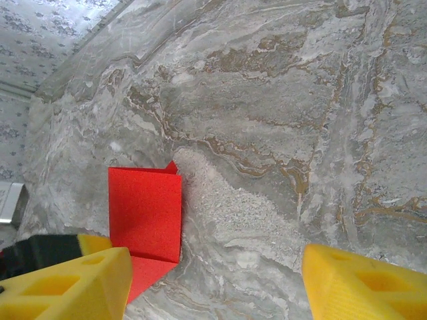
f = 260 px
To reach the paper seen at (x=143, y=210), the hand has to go left.
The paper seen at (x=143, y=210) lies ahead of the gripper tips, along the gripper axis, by 16.8 centimeters.
